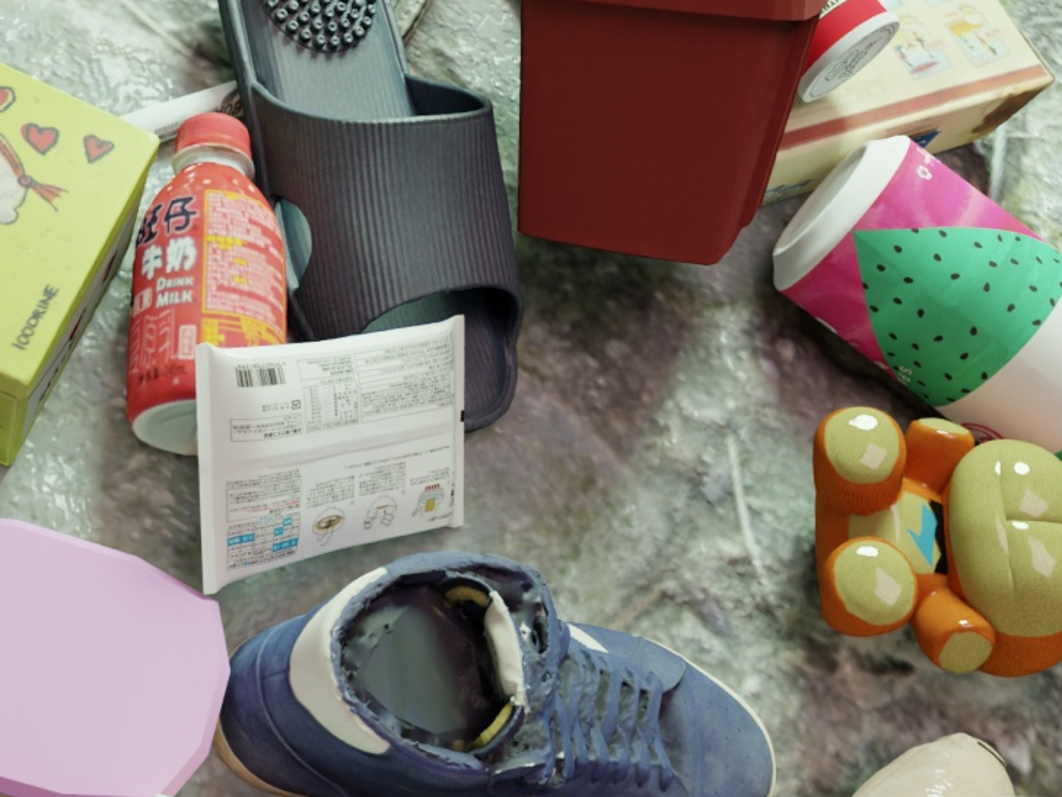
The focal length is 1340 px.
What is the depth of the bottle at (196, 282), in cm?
53.3
